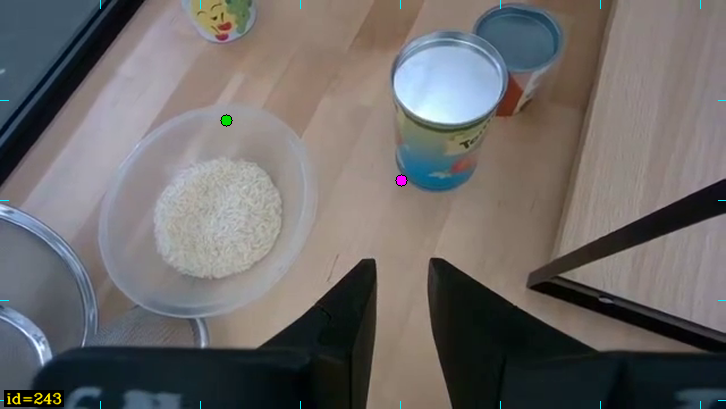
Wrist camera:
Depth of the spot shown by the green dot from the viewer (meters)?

~0.288 meters

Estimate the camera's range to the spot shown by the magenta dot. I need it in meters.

~0.301 meters

